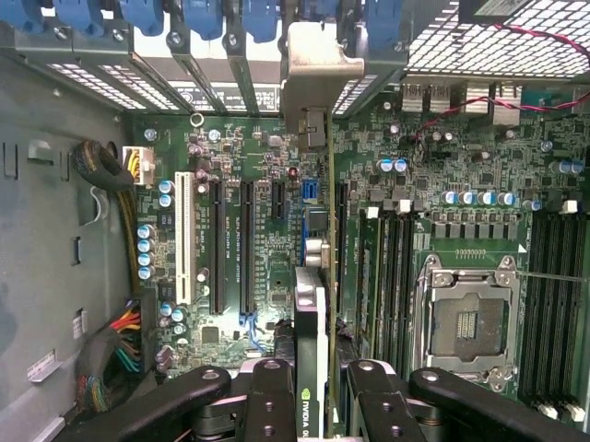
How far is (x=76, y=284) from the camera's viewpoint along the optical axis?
0.186 metres

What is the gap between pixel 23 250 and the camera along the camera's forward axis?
14.7cm

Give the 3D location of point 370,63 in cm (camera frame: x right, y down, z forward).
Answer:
(2.9, -6.1, 13.6)

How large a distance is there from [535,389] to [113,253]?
0.312 metres

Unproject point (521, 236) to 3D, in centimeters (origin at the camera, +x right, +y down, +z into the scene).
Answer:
(16.1, 0.8, 25.6)

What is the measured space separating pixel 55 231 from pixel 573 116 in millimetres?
309

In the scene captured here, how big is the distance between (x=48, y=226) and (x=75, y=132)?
0.168 ft

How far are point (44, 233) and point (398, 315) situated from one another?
0.216 metres

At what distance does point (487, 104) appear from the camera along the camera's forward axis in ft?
0.715

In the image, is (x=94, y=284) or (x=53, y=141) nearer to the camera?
(x=53, y=141)

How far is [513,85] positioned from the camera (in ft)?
0.709

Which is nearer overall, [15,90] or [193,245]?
[15,90]

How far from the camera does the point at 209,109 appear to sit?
8.90 inches

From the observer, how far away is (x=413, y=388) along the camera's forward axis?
0.097 m

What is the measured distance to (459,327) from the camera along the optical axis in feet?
0.847

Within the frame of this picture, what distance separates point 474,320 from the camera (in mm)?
258

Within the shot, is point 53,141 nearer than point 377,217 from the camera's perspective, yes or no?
Yes
